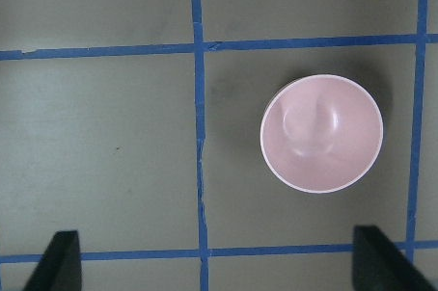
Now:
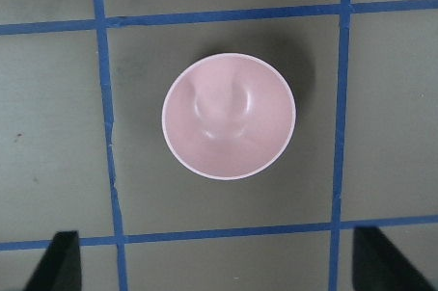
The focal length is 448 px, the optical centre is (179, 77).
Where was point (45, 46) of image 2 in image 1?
[148, 67]
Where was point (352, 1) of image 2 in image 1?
[428, 31]
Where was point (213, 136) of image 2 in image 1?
[299, 153]
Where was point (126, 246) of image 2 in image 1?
[210, 259]
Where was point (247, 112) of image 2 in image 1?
[332, 131]
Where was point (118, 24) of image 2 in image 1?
[214, 48]
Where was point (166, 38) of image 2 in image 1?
[257, 61]
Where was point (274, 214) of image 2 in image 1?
[351, 231]
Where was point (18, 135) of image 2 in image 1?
[117, 148]
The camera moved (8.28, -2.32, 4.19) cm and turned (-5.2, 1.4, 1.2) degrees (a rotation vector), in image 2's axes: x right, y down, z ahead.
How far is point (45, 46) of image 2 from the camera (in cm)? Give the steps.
In image 1: (148, 67)
Lens distortion: small
Without the rotation = (148, 67) rotated by (5.2, -1.4, -1.2) degrees = (136, 27)
Shift in x = 136 − 45 = 91 px
Pixels from centre = 136 − 179 = -43 px
Depth = (focal length × move right − pixels from centre × move ahead) / shift = (448 × 8.28 − (-43) × 4.19) / 91 = (3709.44 − (-180.17)) / 91 = 3889.61 / 91 = 42.7 cm
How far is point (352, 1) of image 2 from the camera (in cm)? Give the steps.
In image 1: (428, 31)
Lens distortion: small
Without the rotation = (428, 31) rotated by (5.2, -1.4, -1.2) degrees = (416, -15)
Shift in x = 416 − 352 = 64 px
Pixels from centre = 416 − 179 = 237 px
Depth = (focal length × move right − pixels from centre × move ahead) / shift = (448 × 8.28 − 237 × 4.19) / 64 = (3709.44 − 993.03) / 64 = 2716.41 / 64 = 42.4 cm
